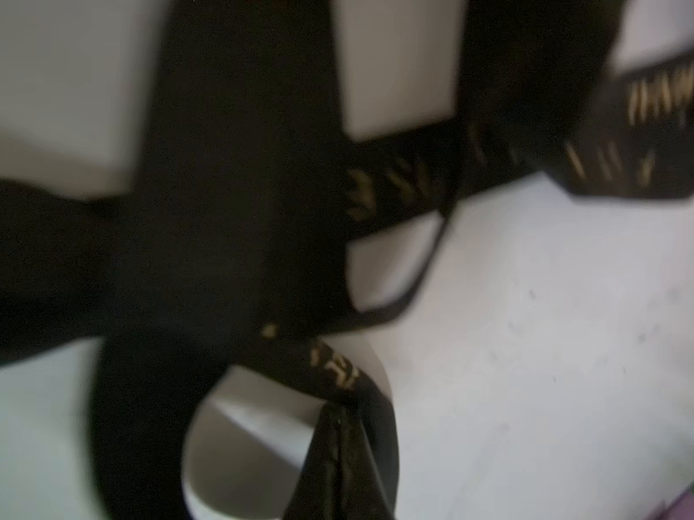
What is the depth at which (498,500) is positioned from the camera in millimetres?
179

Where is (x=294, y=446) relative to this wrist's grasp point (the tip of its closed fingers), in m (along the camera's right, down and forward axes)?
(-0.015, 0.007, 0.002)

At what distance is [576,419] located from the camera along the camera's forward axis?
18.3cm

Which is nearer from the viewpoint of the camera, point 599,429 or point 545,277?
point 545,277

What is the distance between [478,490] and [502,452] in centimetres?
2.6

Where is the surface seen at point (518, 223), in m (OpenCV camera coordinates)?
(0.059, -0.012, 0.102)

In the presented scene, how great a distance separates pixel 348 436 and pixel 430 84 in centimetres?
8.7

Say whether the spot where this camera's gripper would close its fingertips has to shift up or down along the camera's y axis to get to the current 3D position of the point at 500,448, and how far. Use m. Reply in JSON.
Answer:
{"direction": "down", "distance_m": 0.043}

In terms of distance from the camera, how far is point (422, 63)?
0.069 m

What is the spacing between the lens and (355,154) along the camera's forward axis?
0.232 ft

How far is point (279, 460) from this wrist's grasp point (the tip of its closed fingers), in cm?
2.3

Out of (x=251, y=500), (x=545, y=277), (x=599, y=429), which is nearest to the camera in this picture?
(x=251, y=500)

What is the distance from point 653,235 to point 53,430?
23.1cm

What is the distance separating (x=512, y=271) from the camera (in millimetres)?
109

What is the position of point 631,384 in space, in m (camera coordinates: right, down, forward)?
(0.193, 0.078, 0.201)

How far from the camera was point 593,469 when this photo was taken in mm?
232

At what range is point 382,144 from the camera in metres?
0.073

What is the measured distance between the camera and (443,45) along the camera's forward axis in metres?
0.070

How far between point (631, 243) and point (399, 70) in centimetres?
14.2

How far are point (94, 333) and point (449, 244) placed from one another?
0.093 metres

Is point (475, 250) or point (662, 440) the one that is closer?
point (475, 250)

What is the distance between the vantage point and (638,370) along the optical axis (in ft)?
0.648

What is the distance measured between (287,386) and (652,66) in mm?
151

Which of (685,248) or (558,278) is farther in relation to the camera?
(685,248)

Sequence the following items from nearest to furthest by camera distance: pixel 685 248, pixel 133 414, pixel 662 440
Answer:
1. pixel 133 414
2. pixel 685 248
3. pixel 662 440

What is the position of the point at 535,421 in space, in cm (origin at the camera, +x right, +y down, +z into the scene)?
(10.3, 8.3, 16.2)

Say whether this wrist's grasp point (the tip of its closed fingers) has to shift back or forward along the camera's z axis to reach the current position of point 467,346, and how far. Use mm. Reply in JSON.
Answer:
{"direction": "forward", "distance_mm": 21}
